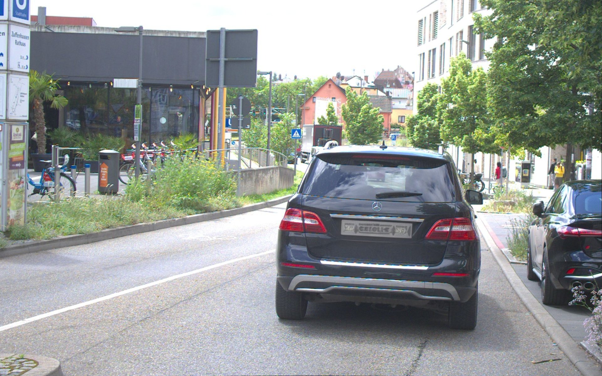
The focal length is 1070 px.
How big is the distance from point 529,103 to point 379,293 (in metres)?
10.4

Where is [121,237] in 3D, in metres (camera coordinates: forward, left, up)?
(18.94, 3.13, -0.92)

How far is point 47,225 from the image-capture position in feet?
56.0

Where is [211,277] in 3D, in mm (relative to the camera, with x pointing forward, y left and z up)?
(13704, 1122, -1178)

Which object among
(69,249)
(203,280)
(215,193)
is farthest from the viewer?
(215,193)

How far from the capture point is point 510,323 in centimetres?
1101

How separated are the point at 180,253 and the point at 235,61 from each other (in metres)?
17.7

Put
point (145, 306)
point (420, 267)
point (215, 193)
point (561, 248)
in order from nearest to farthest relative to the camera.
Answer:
point (420, 267)
point (145, 306)
point (561, 248)
point (215, 193)

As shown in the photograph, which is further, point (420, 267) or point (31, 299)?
point (31, 299)

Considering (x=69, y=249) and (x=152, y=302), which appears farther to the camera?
(x=69, y=249)

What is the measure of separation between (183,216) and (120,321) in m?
12.4

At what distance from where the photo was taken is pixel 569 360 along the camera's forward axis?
880cm

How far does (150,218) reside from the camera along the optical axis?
20793 mm

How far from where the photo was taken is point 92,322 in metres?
9.87

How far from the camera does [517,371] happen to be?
8310mm

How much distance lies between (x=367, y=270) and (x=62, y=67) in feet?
88.6

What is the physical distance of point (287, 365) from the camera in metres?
8.24

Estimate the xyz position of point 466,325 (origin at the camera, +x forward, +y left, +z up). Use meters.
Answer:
(9.75, -1.52, -1.28)

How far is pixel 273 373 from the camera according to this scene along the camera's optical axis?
7.89m

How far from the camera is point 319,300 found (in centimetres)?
1009

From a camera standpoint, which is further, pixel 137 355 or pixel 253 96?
pixel 253 96

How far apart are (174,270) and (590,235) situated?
5.59m

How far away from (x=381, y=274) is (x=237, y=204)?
18.0 metres
